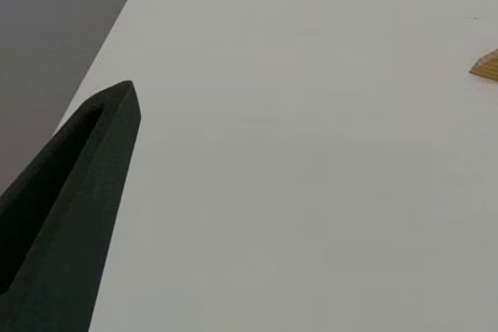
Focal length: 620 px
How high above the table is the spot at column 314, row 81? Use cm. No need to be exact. approx. 0 cm
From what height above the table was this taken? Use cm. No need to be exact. approx. 32 cm
